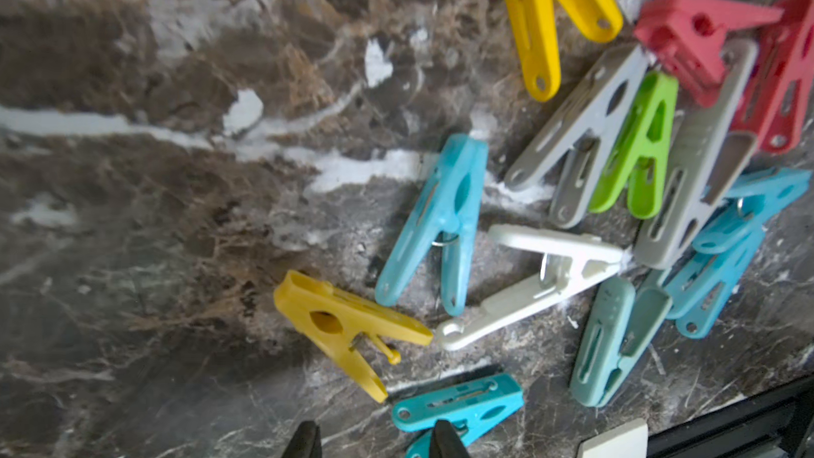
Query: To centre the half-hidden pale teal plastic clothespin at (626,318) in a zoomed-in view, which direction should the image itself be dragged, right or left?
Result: left
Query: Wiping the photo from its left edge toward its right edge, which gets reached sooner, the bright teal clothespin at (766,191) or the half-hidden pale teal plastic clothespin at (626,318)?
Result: the half-hidden pale teal plastic clothespin
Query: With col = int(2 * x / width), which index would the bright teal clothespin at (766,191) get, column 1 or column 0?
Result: column 1
